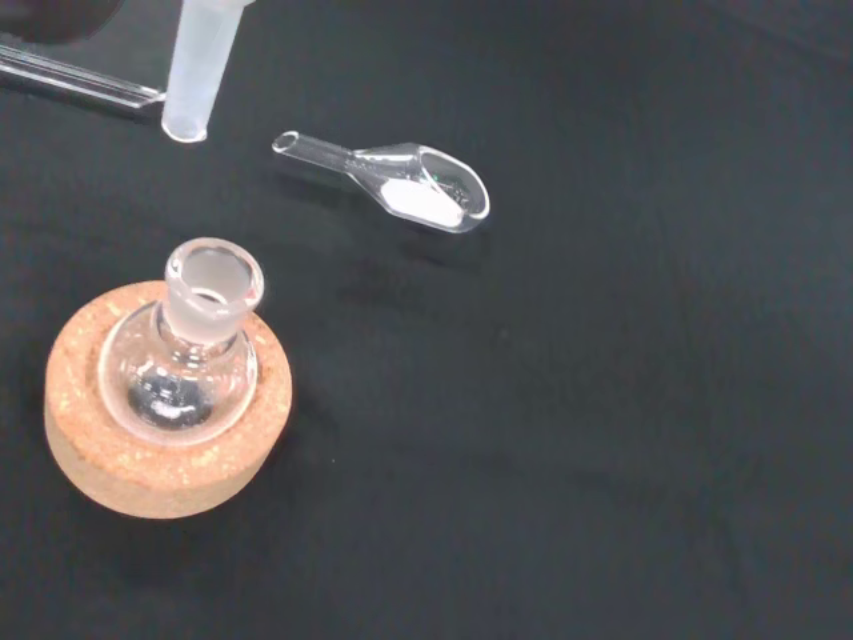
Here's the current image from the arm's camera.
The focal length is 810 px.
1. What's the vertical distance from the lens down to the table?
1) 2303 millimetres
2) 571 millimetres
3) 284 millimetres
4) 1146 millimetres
3
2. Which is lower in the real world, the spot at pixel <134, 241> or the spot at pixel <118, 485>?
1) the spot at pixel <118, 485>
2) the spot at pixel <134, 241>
2
